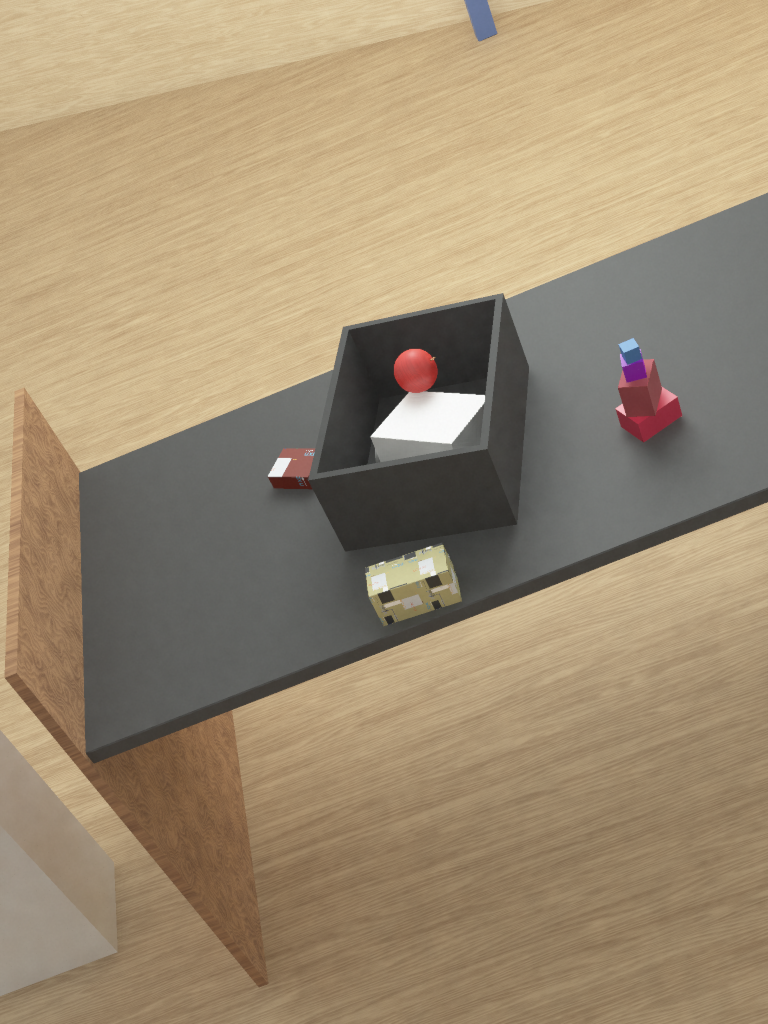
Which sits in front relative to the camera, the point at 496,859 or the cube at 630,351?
the cube at 630,351
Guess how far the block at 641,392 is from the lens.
~2.26 meters
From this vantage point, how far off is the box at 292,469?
~2.53 meters
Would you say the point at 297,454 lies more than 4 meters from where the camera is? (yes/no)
no
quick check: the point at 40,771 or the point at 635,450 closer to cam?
the point at 635,450
